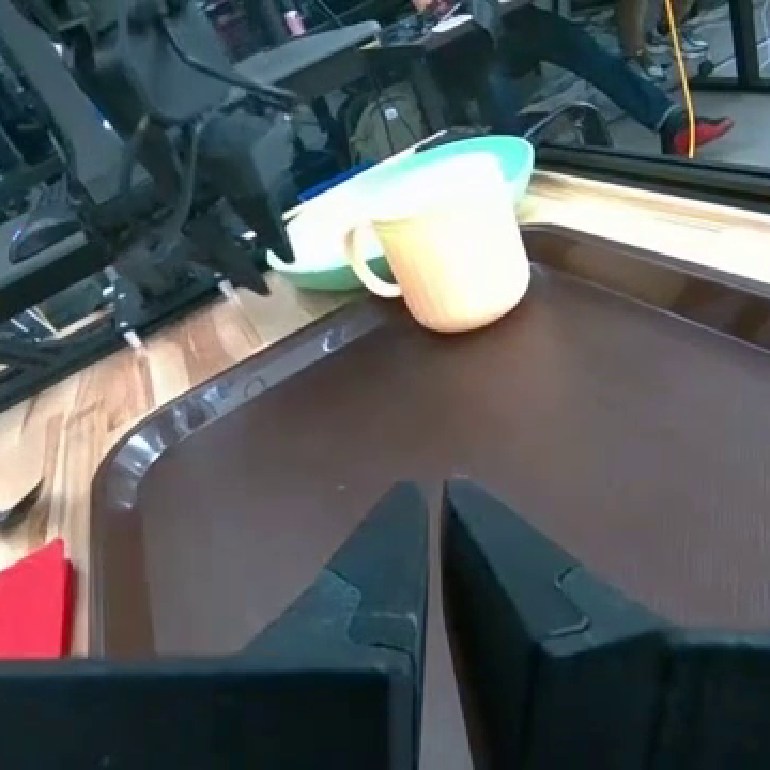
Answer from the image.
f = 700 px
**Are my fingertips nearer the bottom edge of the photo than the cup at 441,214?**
Yes.

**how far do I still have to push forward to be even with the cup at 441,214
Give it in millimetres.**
Approx. 319 millimetres.

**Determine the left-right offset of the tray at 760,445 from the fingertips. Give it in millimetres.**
154 millimetres right, approximately.

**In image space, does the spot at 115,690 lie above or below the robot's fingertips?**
In the image, the spot at 115,690 is below the robot's fingertips.

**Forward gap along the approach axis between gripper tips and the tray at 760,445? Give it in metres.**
Roughly 0.164 metres.

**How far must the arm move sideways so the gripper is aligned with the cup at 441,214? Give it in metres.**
For the cup at 441,214: 0.035 metres right.

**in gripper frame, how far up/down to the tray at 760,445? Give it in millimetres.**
It's 67 millimetres down.

